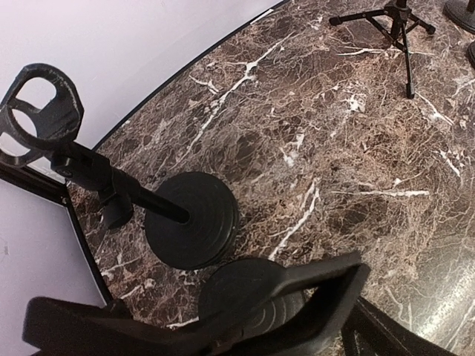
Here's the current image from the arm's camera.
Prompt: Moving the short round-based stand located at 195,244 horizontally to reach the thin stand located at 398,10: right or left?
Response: right

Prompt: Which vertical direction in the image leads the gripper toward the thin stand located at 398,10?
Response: up

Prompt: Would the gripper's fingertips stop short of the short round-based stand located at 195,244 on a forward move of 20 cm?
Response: nope

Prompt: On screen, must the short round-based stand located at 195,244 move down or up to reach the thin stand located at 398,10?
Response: up

